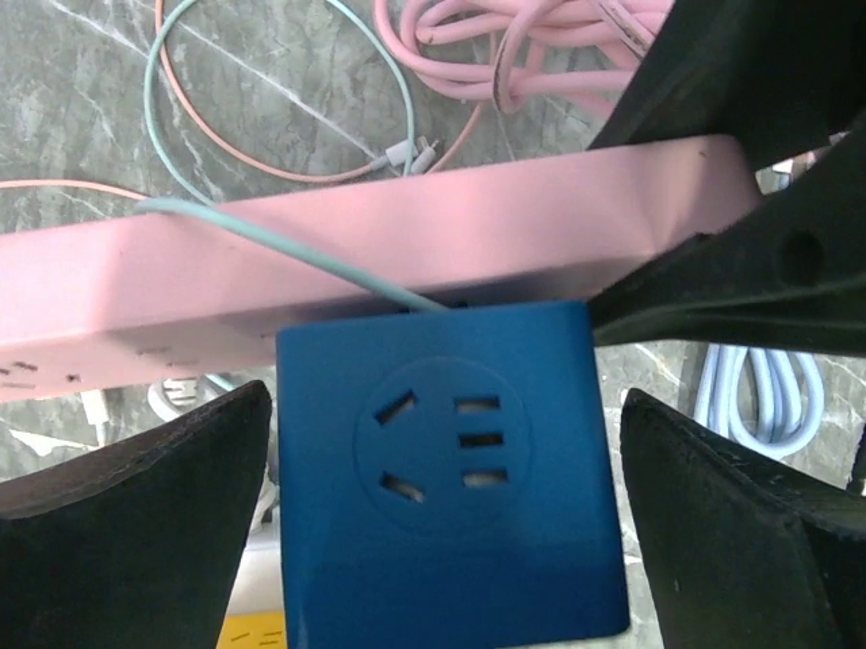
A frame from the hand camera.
Turn the image upside down: which of the pink power strip or the blue cube at (452, 541) would now appear lower?
Answer:
The pink power strip.
Would the left-right distance between the pink power strip and the blue cube at (452, 541) start shrinking if the pink power strip rolled toward the left of the picture?
Answer:
No.
If every pixel's x were replaced by width minus x, which side would the pink power strip land on, left or right?
Answer:
Right.
If the picture were mirrored top-to-bottom, would the pink power strip then sit nearer the top edge than the blue cube at (452, 541)?
Answer:
No.
